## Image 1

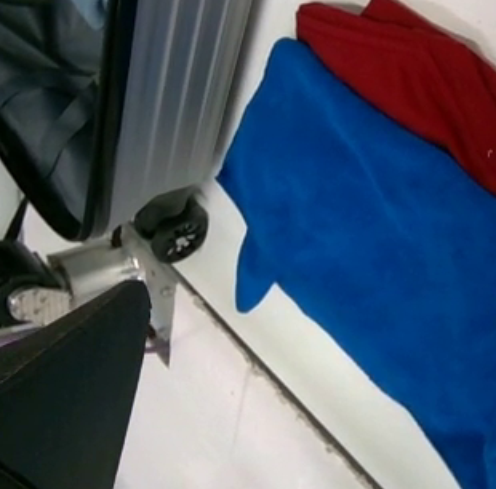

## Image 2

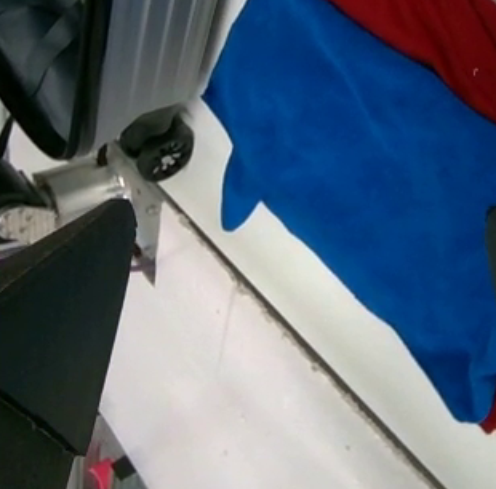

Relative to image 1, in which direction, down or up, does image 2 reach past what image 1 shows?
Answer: down
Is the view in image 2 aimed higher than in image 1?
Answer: no
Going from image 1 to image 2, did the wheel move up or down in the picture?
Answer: up
